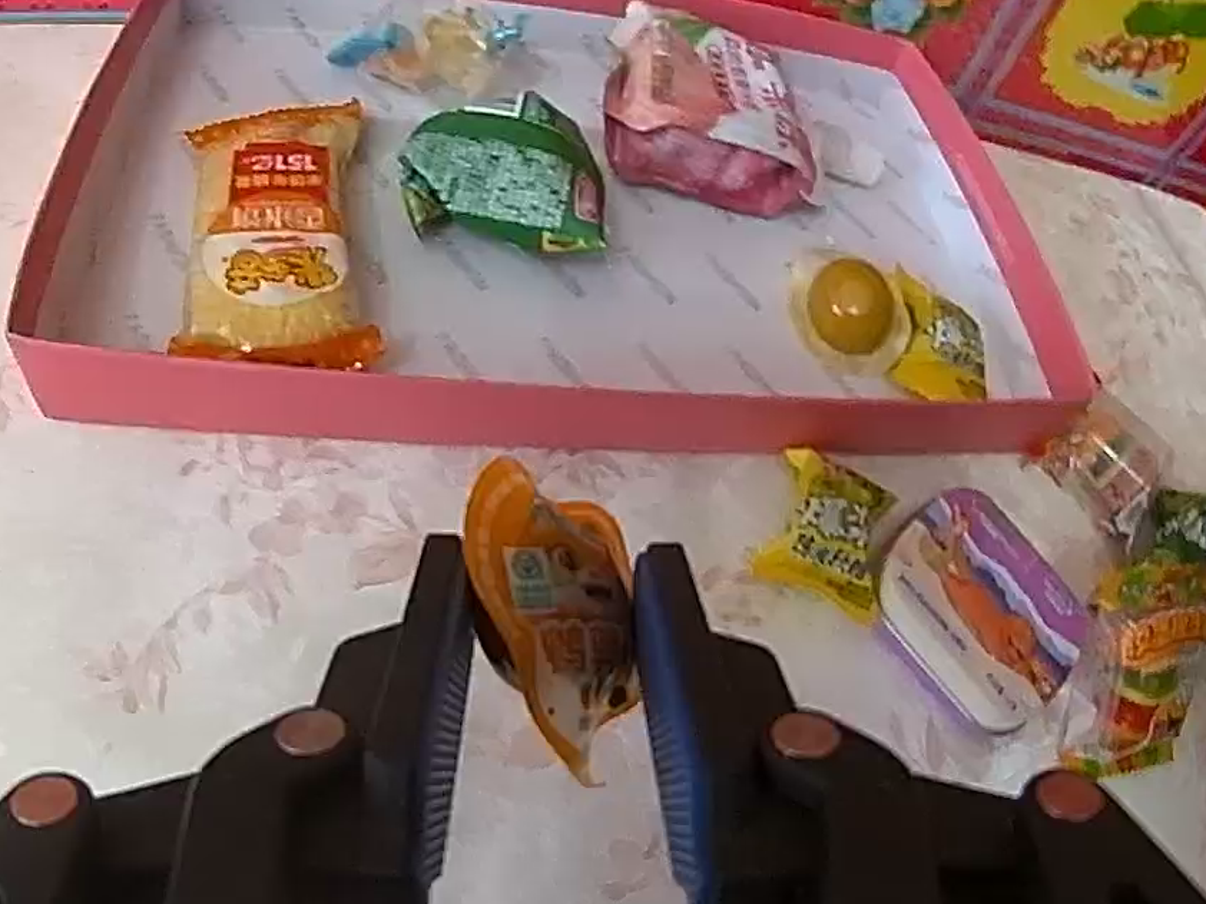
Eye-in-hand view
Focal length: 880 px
Please say whether the green pack near (512, 172) is narrow enough for gripper fingers that open to 3.5 cm.
=> No
Work out the camera-relative left/right, up/down and forward/back move that takes the pink box near (663, 340) to the spot where the green pack near (512, 172) is. Answer in cm. Use signs: + is left and up and forward.
=> (4.1, 4.4, -1.2)
left or right: which way should the orange pack near (274, 295) move to be centred horizontally in the shot?
=> right
